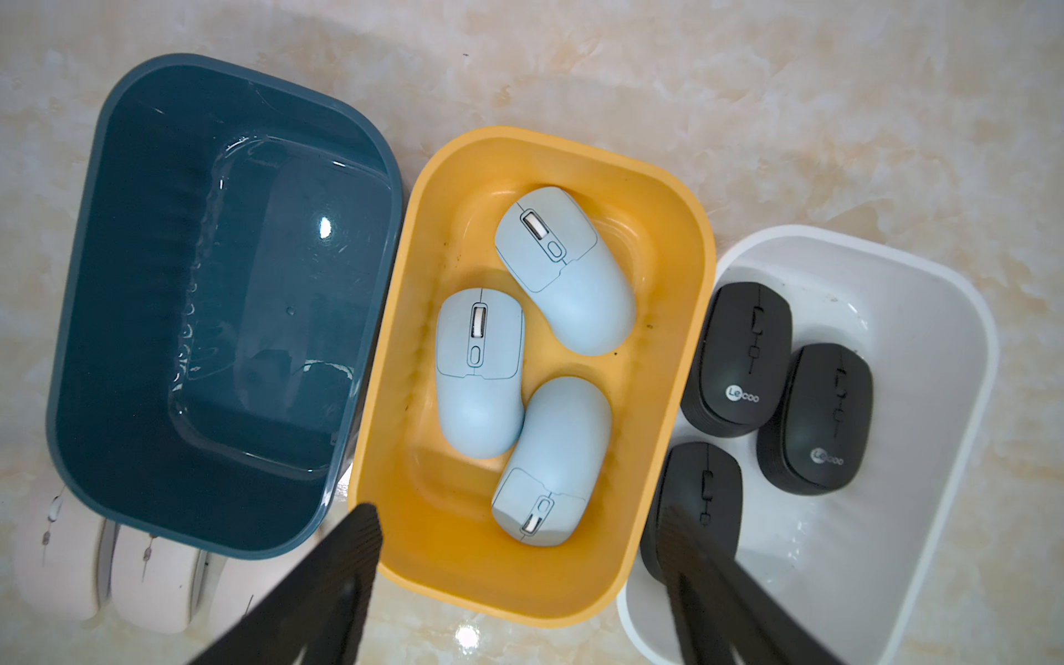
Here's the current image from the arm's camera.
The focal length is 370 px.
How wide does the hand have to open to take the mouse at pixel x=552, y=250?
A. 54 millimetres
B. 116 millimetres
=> A. 54 millimetres
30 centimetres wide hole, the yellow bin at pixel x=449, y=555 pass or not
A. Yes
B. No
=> A. Yes
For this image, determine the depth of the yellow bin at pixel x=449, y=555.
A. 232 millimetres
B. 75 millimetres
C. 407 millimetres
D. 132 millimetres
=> A. 232 millimetres
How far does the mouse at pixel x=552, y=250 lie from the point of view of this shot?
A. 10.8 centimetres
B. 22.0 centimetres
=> B. 22.0 centimetres
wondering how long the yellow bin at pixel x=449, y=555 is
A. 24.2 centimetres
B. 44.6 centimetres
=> A. 24.2 centimetres
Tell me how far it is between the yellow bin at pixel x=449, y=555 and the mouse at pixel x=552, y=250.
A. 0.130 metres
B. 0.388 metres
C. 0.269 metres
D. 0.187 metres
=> D. 0.187 metres
